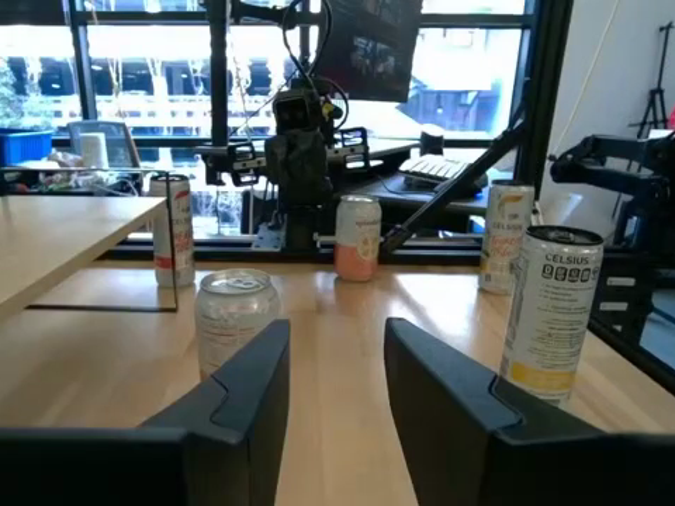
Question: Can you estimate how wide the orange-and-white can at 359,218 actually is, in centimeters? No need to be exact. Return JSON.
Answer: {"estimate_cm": 6}

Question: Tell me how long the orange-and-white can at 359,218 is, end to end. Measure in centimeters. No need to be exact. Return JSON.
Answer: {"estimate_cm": 13}

